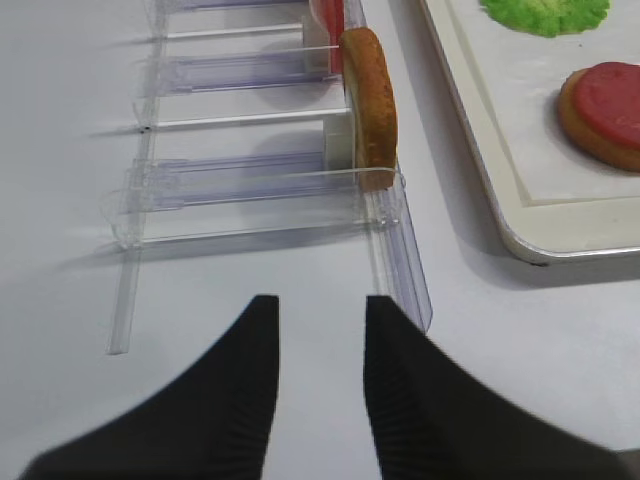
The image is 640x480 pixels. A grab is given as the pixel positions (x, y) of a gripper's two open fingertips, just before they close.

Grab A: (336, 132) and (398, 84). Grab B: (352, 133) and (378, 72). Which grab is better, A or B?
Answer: A

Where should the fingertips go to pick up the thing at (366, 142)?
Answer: [[333, 105], [402, 98]]

